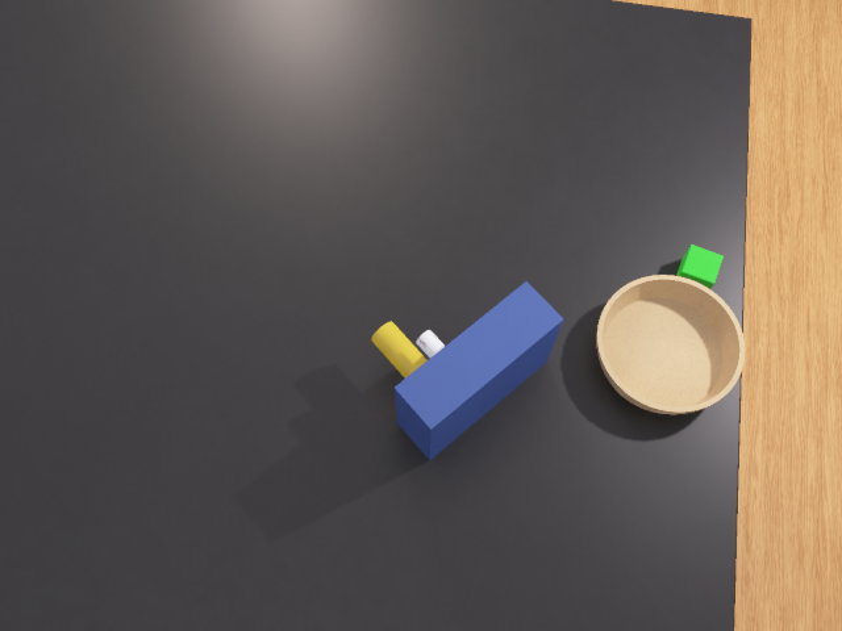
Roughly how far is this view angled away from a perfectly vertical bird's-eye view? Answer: Approx. 23 deg
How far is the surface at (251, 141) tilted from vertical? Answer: Approx. 90 deg
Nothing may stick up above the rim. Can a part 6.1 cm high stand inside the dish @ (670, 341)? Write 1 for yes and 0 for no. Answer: 0
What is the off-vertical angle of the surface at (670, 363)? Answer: Approx. 90 deg
